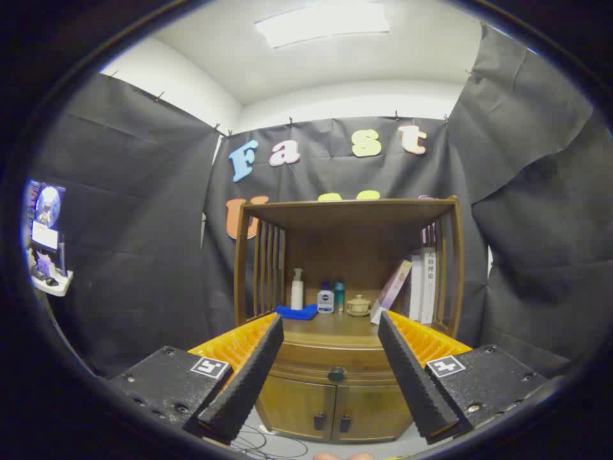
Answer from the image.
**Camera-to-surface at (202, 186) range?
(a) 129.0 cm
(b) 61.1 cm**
a

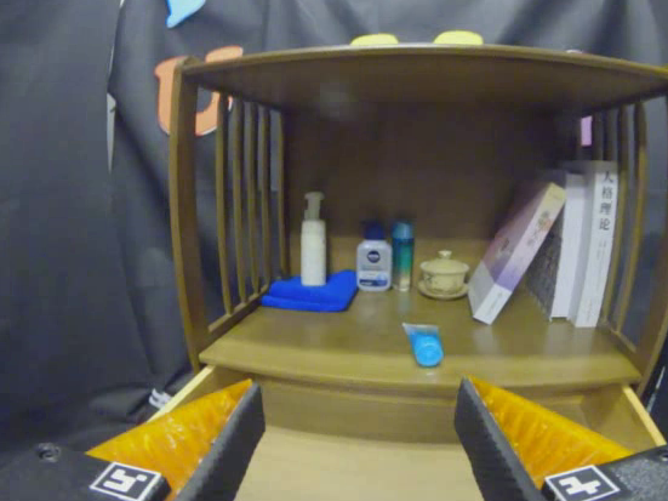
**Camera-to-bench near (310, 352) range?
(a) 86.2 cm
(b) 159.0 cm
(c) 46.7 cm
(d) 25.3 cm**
c

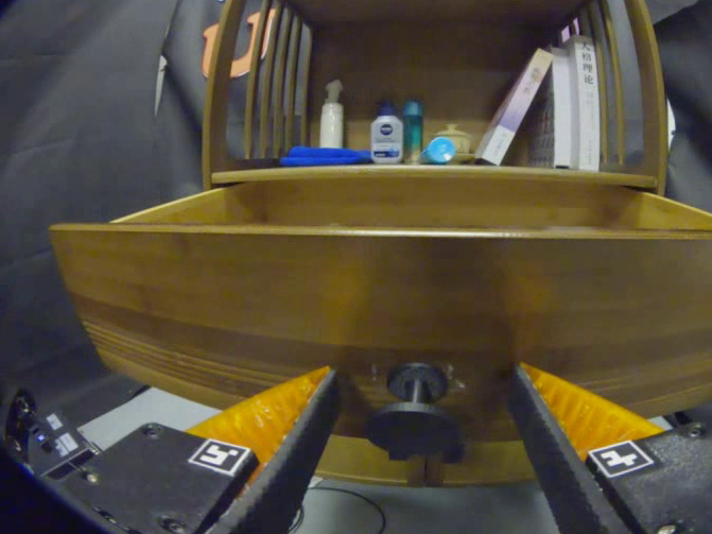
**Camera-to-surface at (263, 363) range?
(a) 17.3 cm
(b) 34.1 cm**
a

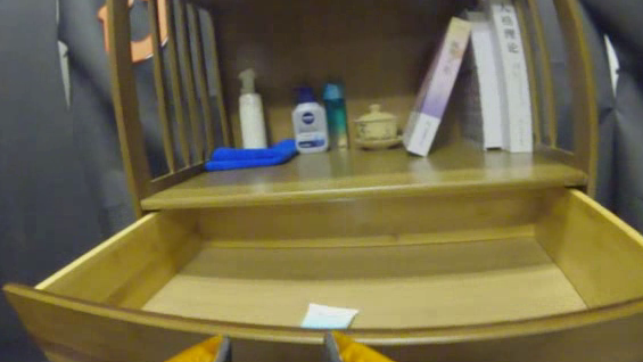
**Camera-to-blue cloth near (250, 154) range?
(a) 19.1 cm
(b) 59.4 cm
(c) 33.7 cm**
b

